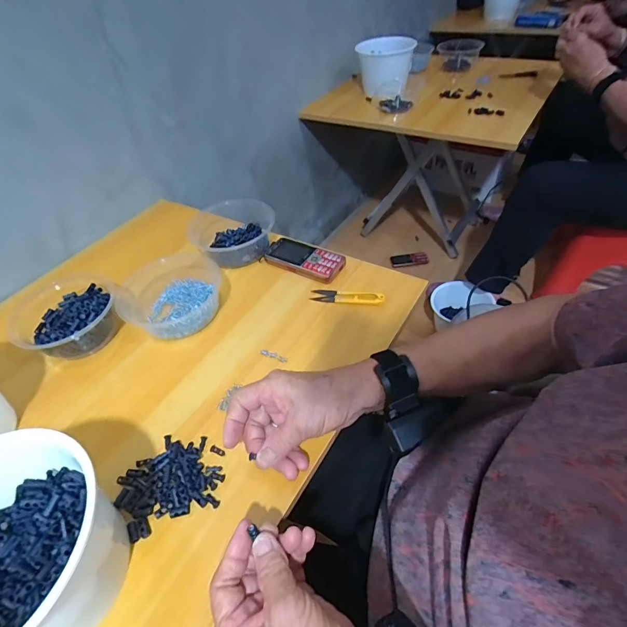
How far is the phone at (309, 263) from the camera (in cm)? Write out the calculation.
Edges: (268, 247), (340, 271)
True size parallel to the image plane ≈ 12.2 cm
Size in the image = √((340 - 268)² + (271 - 247)²) = 76 px
Focal length ≈ 380 px
Depth = focal length · true size / size in the image = 380 · 12.2 / 76 = 61.0 cm
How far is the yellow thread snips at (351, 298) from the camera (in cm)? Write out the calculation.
Edges: (313, 295), (384, 300)
True size parallel to the image plane ≈ 10.5 cm
Size in the image = √((384 - 313)² + (300 - 295)²) = 71 px
Depth = focal length · true size / size in the image = 380 · 10.5 / 71 = 56.2 cm
